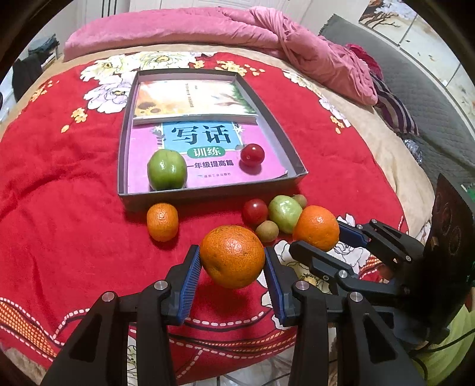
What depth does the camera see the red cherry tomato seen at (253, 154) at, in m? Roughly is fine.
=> Around 0.23 m.
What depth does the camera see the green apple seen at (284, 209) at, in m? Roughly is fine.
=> Around 0.21 m.
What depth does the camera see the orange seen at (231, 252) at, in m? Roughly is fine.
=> Around 0.10 m.
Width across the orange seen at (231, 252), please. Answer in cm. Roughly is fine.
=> Best guess: 4 cm.
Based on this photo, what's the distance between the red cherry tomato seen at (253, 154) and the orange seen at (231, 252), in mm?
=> Close to 157 mm.
